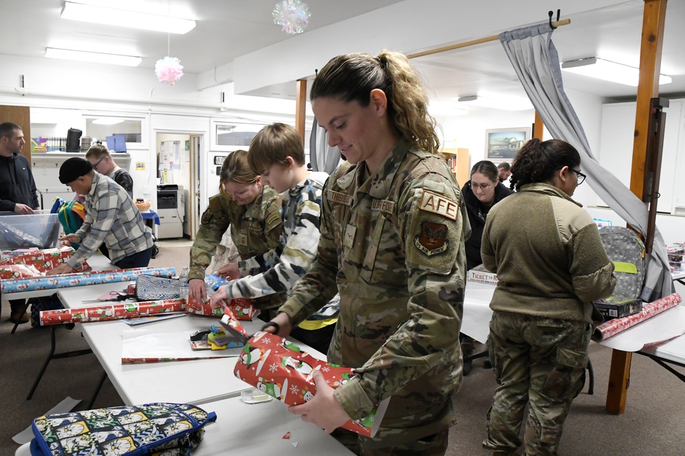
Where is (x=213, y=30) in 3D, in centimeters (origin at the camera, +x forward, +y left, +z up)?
(668, 166, 254)

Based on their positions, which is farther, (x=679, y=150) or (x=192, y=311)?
(x=679, y=150)

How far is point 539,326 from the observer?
2242 mm

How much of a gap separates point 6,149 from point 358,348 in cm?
532

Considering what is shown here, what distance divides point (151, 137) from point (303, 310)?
9.30 metres

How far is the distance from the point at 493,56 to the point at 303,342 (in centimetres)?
473

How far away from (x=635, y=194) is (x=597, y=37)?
234 cm

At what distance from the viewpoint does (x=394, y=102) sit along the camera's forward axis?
1.22m

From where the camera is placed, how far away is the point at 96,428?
115cm

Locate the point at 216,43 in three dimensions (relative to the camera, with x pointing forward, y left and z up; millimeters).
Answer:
(7441, 1803, 2647)

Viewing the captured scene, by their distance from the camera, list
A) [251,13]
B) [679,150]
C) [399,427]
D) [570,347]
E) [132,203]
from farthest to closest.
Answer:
[679,150], [251,13], [132,203], [570,347], [399,427]

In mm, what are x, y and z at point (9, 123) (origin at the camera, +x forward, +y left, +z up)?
(5148, 3300, 1036)

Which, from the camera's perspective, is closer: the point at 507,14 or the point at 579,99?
the point at 507,14

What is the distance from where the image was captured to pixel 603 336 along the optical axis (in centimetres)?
235

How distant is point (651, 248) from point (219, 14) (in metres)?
5.01

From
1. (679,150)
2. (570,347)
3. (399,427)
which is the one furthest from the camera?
(679,150)

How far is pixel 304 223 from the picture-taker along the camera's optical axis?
1.92 meters

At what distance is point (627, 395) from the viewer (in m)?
3.68

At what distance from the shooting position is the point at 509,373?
245 centimetres

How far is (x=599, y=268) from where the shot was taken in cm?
210

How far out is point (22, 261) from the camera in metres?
3.29

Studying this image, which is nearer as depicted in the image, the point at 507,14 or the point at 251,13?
the point at 507,14

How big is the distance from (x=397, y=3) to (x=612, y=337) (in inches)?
155
